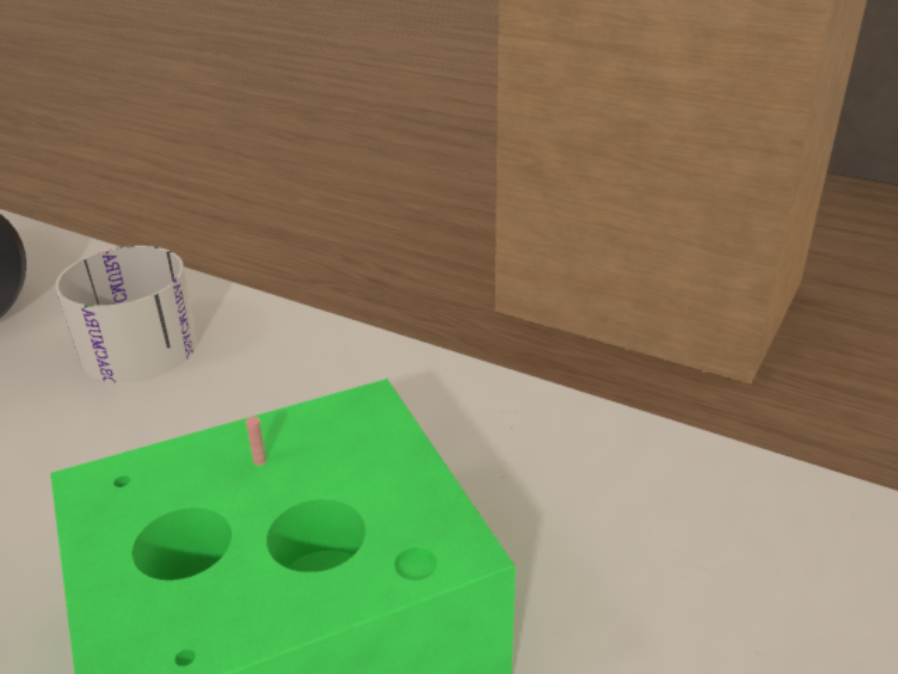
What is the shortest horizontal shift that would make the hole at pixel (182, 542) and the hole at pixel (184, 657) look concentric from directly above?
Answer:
Approximately 4cm.
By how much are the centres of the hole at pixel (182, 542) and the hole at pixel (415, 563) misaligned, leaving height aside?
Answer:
Approximately 7cm.
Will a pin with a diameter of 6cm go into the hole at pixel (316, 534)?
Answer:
No.
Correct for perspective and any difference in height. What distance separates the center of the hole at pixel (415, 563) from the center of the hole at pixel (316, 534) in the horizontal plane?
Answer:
Approximately 3cm.
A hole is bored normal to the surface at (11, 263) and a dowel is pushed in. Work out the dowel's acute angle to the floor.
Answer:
Approximately 0 deg.
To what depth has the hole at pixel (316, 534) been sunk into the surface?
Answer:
Approximately 2cm.
